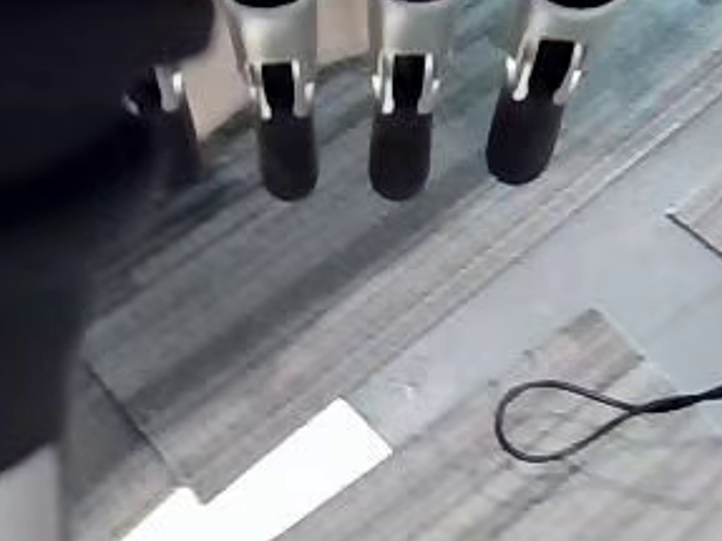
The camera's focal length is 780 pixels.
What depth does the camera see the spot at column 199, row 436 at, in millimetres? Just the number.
626
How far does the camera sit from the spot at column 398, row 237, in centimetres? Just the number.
72.1
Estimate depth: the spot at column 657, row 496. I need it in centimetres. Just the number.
60.2
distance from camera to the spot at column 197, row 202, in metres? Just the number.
0.738
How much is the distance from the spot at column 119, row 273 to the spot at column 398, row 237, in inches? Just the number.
9.8
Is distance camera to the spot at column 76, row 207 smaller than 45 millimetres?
No.
